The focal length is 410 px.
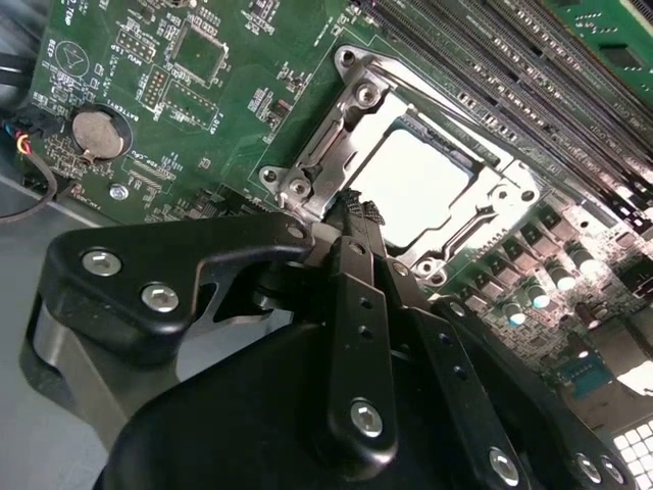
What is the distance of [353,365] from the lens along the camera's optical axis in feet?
0.236

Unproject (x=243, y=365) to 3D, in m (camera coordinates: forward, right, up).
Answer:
(0.070, -0.014, -0.021)

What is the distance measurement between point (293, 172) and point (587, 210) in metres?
0.127

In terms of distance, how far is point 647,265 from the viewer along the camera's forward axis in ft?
0.604

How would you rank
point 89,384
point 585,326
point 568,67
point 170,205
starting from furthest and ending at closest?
1. point 585,326
2. point 170,205
3. point 568,67
4. point 89,384

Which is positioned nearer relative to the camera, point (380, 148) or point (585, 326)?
point (380, 148)

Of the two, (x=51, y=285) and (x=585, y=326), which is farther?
(x=585, y=326)

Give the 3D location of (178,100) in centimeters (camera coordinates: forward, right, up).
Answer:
(15.7, -5.7, 5.5)

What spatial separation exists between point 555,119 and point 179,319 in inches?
5.82

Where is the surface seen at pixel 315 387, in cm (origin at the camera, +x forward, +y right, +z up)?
(7.0, -0.2, -2.5)

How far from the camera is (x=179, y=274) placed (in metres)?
0.077

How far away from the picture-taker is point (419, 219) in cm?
17.2

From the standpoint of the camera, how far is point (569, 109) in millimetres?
149

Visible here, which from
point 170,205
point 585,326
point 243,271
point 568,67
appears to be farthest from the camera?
point 585,326

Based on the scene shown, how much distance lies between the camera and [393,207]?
0.168 m

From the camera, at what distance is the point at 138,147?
0.168 m

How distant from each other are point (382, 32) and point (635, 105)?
3.77 inches

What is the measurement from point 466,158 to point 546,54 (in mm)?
43

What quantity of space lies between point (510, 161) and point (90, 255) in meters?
0.152

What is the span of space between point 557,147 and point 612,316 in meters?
0.108

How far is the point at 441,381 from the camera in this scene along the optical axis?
0.078 m

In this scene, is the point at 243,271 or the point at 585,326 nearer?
the point at 243,271

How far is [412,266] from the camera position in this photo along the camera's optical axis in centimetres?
18.8
